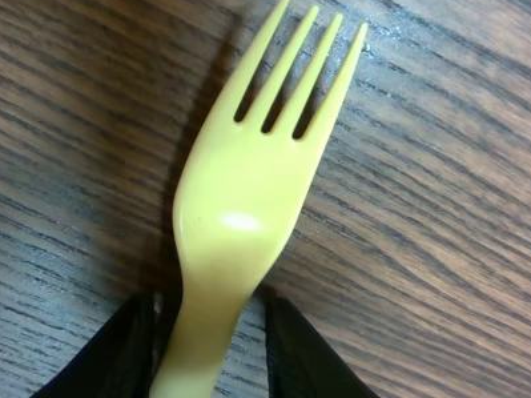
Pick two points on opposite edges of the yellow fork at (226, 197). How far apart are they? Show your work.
True size: about 2.4 cm
Edge pixels: (179, 179), (295, 224)
Size in the image = sqrt((295 - 179)^2 + (224 - 179)^2) = 124 px
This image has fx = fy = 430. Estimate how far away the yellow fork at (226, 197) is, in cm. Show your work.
Distance = focal length * true size / size in the image = 430 * 2.4 / 124 = 8.3 cm
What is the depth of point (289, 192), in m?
0.08
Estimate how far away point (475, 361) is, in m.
0.10
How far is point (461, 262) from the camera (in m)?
0.10
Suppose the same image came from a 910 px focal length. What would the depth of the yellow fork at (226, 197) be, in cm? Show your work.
Distance = focal length * true size / size in the image = 910 * 2.4 / 124 = 17.6 cm
